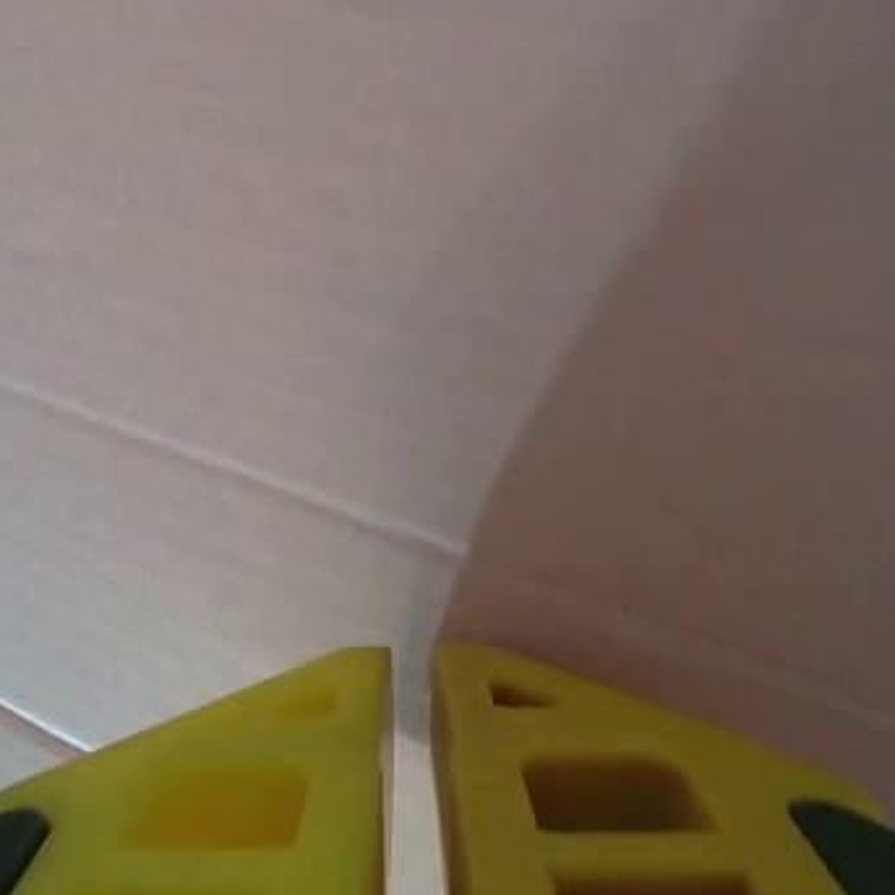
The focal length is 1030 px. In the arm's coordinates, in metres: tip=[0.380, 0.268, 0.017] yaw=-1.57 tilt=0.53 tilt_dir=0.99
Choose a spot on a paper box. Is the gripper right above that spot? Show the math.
Paper box: pixel (233, 183)
Spot straight below the gripper: (433, 681)
Gap right in the image ≈ -0.020 m
Gap up in the image ≈ 0.046 m
Image right, in the arm's axes = (cos(yaw), sin(yaw)) = (cos(-1.57), sin(-1.57)) = (0.001, -1.000)
Image up, in the arm's axes = (-sin(yaw), cos(yaw)) = (1.000, 0.001)
Move = gap right × image right + gap up × image up = -0.020 × (0.001, -1.000) + 0.046 × (1.000, 0.001) = (0.046, 0.020) m
New position = tip + move = (0.380, 0.268) + (0.046, 0.020) = (0.426, 0.288) m
Distance to move = √(0.046² + 0.020²) = 0.050 m
Lined up (within 0.02 m)? 0.050 ≥ 0.02, so no
